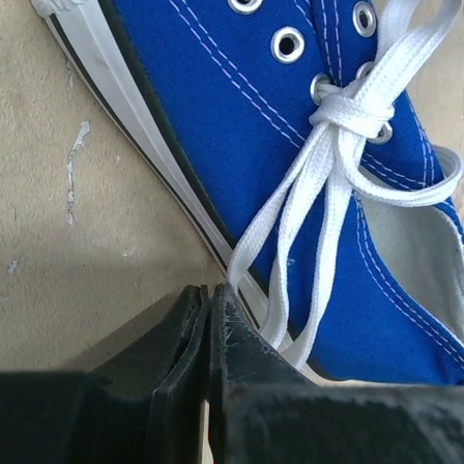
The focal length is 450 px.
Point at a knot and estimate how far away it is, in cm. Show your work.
Pixel: (342, 112)
Opposite edges: (321, 104), (386, 122)
Apparent span = sqrt((386 - 321)**2 + (122 - 104)**2) = 67 px
True span ~ 1.8 cm
Distance from the camera = focal length * true span / apparent span = 450 * 1.8 / 67 = 12.1 cm
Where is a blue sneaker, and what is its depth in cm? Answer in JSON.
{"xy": [248, 69], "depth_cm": 12.0}
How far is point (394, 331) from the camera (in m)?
0.154
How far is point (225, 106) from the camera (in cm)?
12.1
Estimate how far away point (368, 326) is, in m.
0.153
